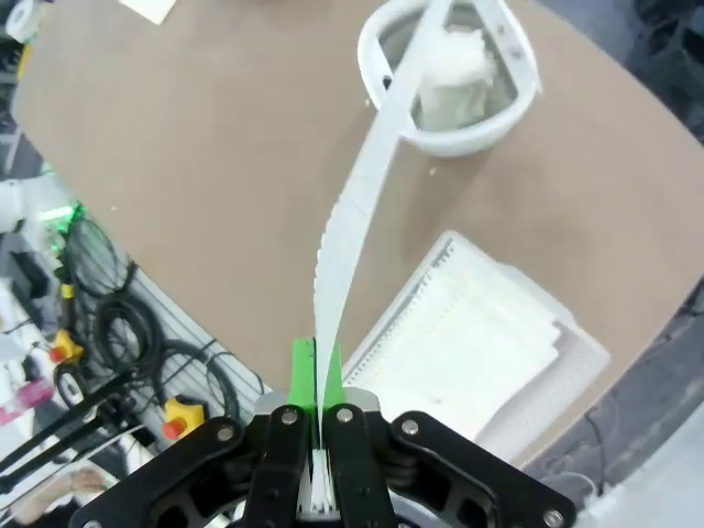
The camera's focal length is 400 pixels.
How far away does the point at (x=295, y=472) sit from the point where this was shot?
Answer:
3.3 in
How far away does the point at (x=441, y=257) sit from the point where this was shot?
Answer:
16.7 in
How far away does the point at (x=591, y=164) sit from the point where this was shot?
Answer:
14.5 in
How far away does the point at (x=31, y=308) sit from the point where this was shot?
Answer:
33.3 in
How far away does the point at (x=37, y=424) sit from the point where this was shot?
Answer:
36.6 in
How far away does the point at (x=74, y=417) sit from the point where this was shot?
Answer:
21.9 in
